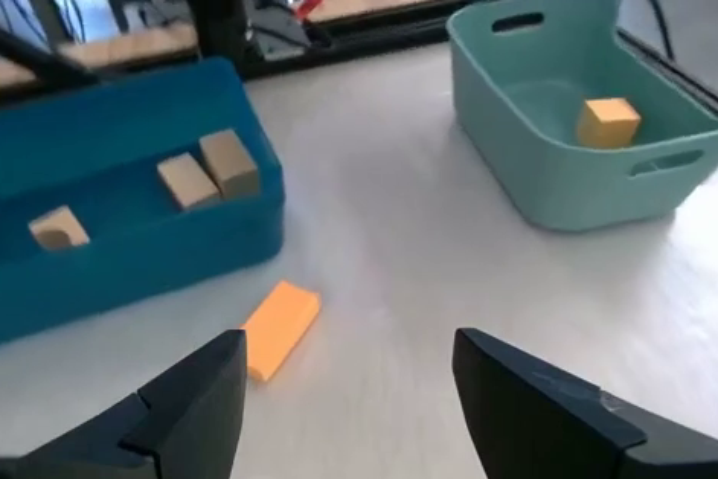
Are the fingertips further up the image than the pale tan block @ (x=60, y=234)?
no
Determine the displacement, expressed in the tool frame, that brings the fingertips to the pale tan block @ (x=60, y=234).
7.4 inches left / 1.6 inches down / 9.2 inches forward
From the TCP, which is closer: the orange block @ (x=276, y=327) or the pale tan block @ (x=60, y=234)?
the orange block
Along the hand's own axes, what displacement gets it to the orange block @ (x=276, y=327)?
1.4 inches left / 3.1 inches down / 6.6 inches forward
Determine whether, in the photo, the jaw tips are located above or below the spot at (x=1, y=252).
below
